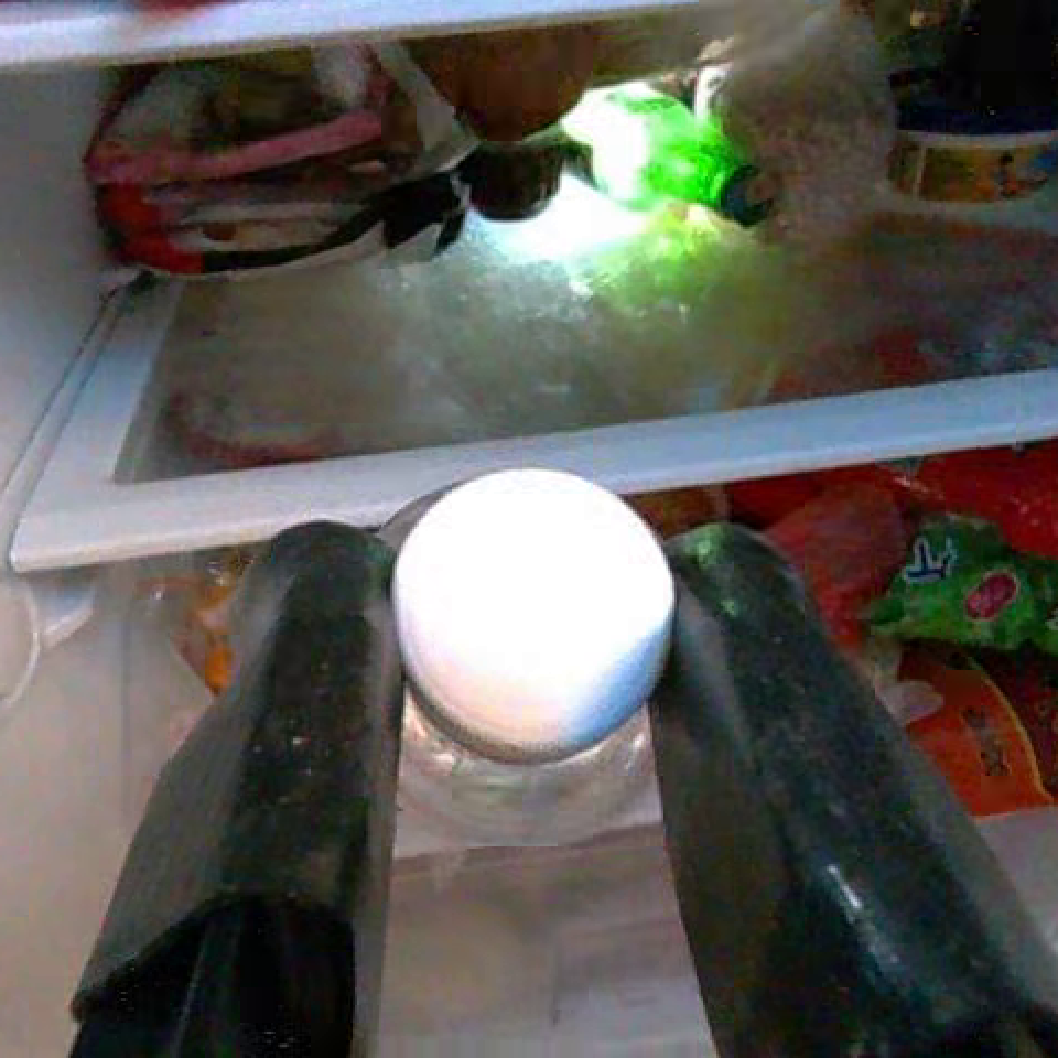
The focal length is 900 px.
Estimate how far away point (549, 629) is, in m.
0.086
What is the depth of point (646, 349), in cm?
48.3
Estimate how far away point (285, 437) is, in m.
0.468
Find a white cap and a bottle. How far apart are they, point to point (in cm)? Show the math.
White cap: at (532, 583), depth ≈ 8.8 cm
Bottle: at (660, 153), depth ≈ 51.3 cm
Gap across the image ≈ 24.3 cm
Depth gap = 51.3 - 8.8 = 42.5 cm
Straight-line distance = √(gap across the image² + depth gap²) = √(24.3² + 42.5²) = 49.0 cm
